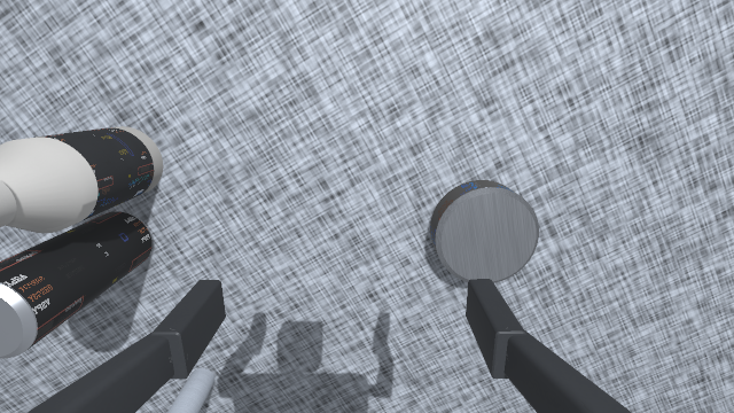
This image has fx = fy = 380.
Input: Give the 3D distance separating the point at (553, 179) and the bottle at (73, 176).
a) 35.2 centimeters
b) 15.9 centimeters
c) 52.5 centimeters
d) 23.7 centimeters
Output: a
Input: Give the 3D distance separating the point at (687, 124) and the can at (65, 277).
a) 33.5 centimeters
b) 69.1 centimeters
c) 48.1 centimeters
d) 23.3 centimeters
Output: c
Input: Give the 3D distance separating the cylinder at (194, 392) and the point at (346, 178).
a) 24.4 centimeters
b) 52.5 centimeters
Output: a
